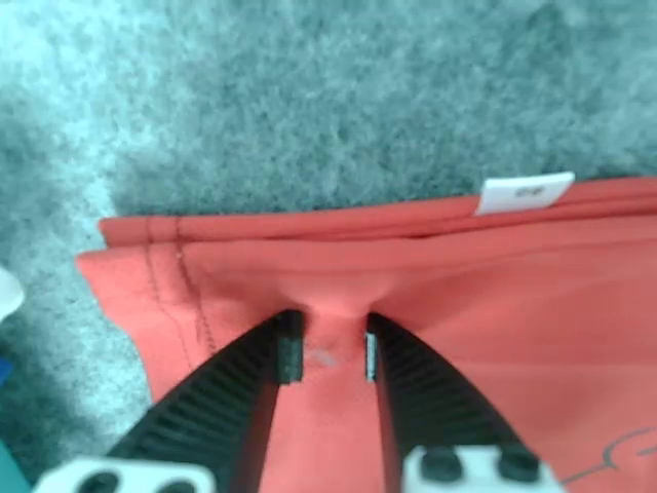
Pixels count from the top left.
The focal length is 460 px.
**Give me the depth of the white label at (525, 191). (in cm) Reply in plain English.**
From the lens, the white label at (525, 191) is about 10.4 centimeters away.

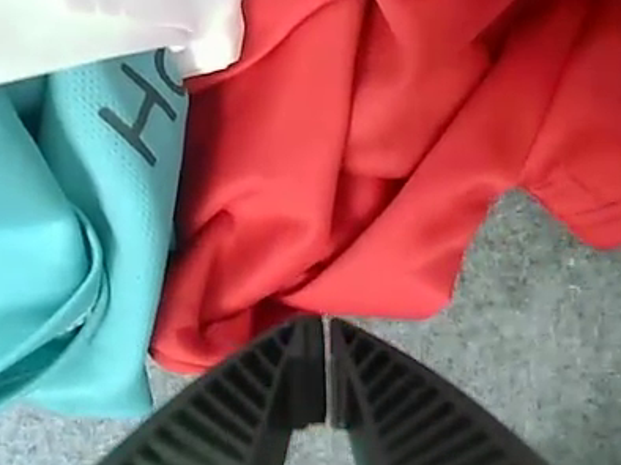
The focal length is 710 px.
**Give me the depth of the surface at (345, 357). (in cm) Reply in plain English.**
From the lens, the surface at (345, 357) is about 12.0 centimeters away.

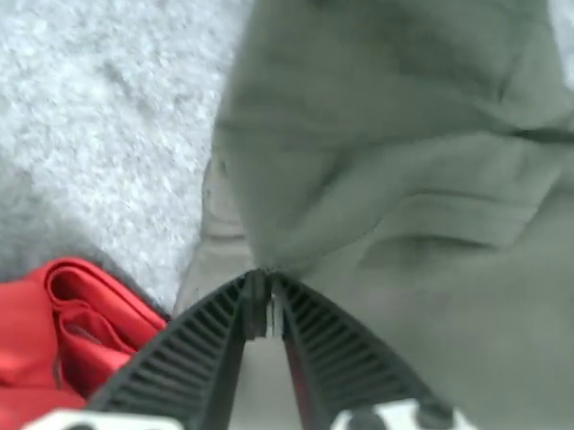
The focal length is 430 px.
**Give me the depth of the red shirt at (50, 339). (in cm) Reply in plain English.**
From the lens, the red shirt at (50, 339) is about 16.7 centimeters away.

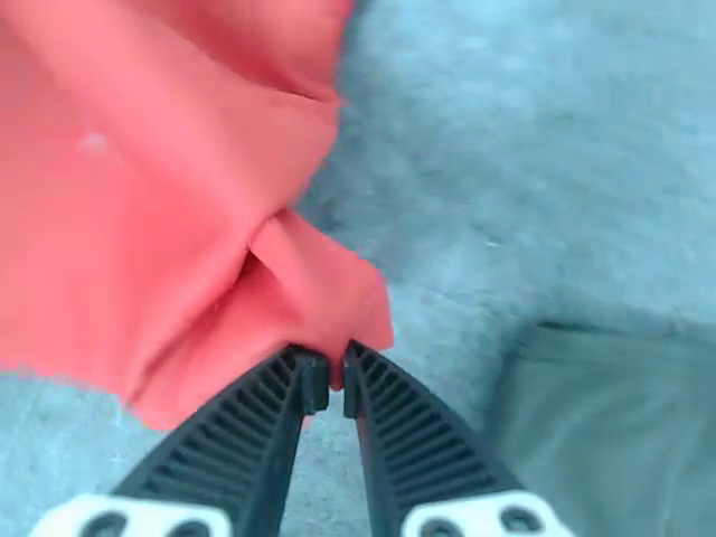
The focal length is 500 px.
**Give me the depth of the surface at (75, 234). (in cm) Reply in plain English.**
From the lens, the surface at (75, 234) is about 20.4 centimeters away.

